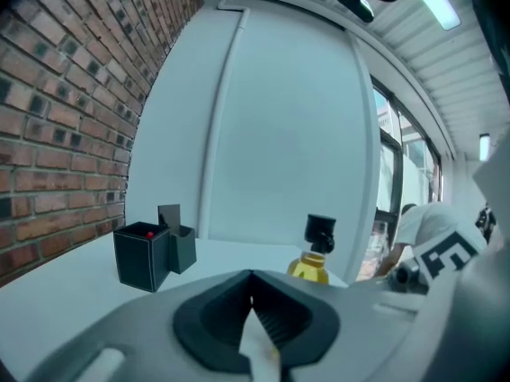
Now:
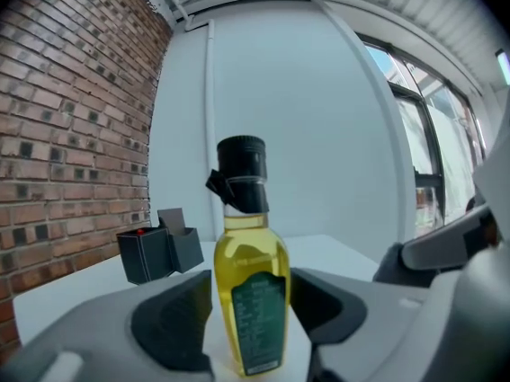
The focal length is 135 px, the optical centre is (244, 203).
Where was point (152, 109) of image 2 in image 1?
[155, 77]
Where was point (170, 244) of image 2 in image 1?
[172, 245]
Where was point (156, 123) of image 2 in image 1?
[155, 96]
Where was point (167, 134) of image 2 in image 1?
[166, 111]
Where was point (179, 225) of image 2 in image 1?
[176, 223]
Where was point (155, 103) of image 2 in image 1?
[159, 72]
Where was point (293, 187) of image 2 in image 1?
[280, 201]
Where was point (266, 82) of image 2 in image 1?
[282, 95]
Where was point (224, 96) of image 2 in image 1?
[238, 94]
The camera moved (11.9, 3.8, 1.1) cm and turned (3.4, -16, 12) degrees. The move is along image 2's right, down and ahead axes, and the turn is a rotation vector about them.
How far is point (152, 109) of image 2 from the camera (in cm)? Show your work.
In image 1: (155, 77)
Lens distortion: too large to triangulate
Depth ≈ 61.9 cm
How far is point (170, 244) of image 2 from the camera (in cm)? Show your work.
In image 1: (172, 245)
Lens distortion: too large to triangulate
Depth ≈ 29.4 cm
